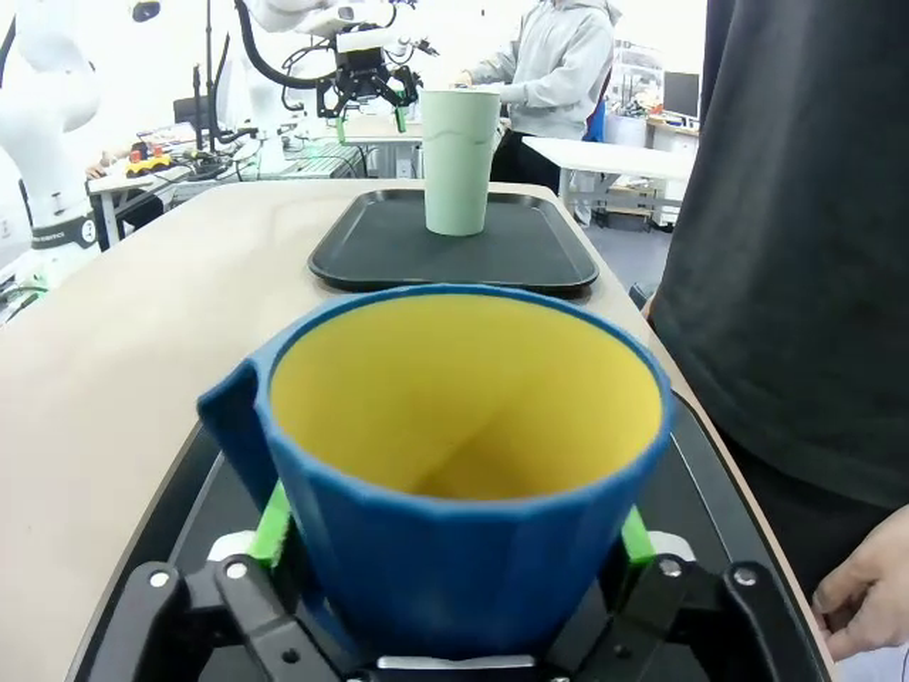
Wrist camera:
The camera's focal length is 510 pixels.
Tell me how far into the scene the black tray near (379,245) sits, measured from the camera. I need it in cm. 52.6 cm.
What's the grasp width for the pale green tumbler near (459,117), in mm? It measures about 72 mm.
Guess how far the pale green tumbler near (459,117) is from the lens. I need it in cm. The camera is 48.7 cm from the pale green tumbler near (459,117).
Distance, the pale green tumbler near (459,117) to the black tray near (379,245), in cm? 15.7 cm
